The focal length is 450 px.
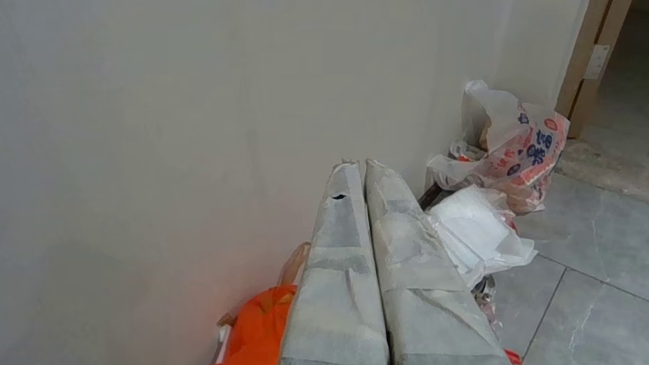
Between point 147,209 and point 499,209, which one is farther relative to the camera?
point 499,209

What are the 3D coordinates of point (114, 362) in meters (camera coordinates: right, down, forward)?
(-0.237, 0.204, 0.499)

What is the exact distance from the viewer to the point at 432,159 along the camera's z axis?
1114 mm

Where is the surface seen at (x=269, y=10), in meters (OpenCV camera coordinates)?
(-0.060, -0.190, 0.502)

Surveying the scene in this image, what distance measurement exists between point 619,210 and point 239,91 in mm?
1111

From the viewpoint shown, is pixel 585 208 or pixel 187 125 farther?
pixel 585 208

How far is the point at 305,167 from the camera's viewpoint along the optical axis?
2.204 feet

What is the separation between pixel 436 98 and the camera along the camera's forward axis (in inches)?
39.01

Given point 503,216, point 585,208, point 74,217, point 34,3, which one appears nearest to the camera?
point 34,3

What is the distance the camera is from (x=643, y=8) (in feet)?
8.176

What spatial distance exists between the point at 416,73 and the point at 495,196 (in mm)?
400

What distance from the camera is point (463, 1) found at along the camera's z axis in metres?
0.914

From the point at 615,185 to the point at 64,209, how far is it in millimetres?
1362

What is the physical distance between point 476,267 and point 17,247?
0.741 meters

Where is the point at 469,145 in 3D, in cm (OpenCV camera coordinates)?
(40.1, -10.1, 125.1)

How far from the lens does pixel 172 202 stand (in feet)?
1.595

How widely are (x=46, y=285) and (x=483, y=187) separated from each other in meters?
1.009

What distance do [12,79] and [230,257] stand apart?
0.347 metres

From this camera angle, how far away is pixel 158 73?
1.369ft

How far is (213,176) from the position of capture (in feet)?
1.715

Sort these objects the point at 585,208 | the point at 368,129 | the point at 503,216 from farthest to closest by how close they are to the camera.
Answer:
1. the point at 585,208
2. the point at 503,216
3. the point at 368,129

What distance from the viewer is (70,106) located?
0.362m

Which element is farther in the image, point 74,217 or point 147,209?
point 147,209
